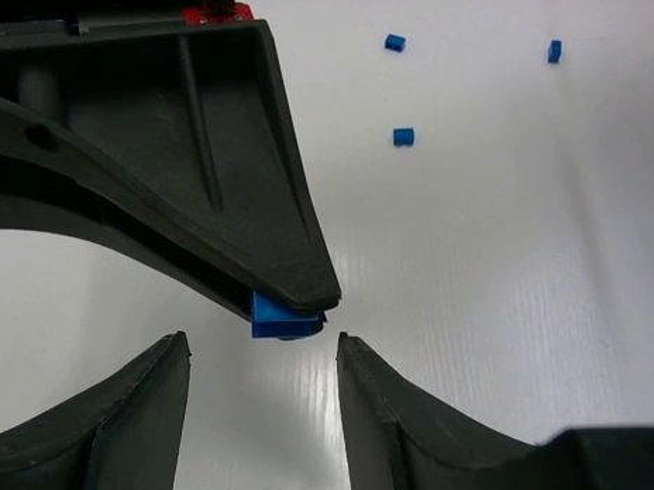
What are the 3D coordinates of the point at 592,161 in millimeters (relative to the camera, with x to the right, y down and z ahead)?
(199, -62, 434)

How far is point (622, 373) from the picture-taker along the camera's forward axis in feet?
1.154

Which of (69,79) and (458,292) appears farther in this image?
(458,292)

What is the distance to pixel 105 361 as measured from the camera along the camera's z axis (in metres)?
0.358

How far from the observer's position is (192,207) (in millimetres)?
135

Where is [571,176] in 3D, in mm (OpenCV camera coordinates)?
(180, -50, 427)

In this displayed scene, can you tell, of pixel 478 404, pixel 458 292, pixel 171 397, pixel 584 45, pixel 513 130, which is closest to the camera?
pixel 171 397

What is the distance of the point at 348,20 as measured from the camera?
51.7 centimetres

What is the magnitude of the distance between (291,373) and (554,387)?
0.165 meters

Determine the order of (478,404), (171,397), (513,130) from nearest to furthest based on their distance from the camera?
(171,397) → (478,404) → (513,130)

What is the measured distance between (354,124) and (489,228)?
13.7 centimetres

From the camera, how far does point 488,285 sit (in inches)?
15.09

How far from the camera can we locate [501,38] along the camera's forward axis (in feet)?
1.641

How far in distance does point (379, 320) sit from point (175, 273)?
0.773ft

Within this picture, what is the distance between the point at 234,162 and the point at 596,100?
0.409 m

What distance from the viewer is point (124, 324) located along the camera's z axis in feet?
1.219

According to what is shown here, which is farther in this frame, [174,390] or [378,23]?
[378,23]

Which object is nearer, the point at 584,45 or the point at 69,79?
the point at 69,79

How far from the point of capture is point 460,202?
16.41 inches

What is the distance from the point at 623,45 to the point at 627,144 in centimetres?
10.7

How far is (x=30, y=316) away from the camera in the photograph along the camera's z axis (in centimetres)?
37.6

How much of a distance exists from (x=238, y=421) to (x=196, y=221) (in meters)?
0.237

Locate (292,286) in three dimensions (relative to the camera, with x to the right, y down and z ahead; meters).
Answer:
(-0.008, 0.010, 0.131)
